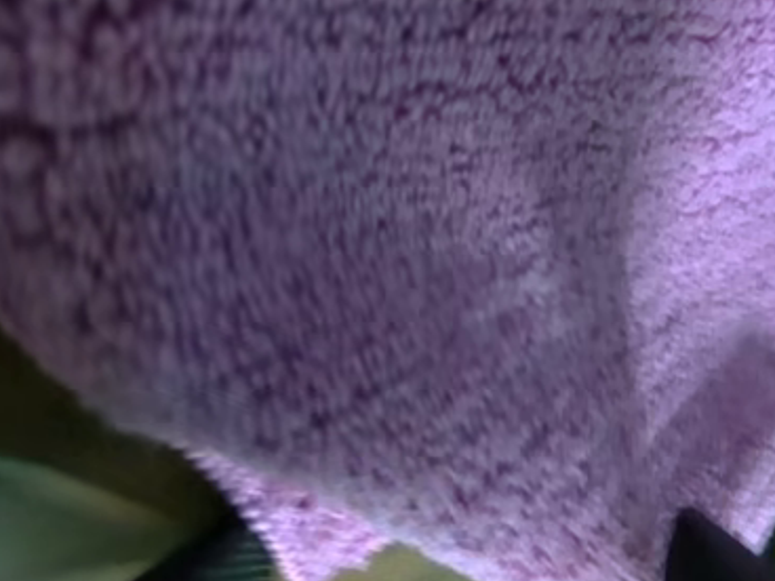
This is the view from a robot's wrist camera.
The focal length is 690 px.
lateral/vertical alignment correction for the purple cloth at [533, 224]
Right: 0.011 meters and up: 0.041 meters
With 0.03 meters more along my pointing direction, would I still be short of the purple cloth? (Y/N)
N
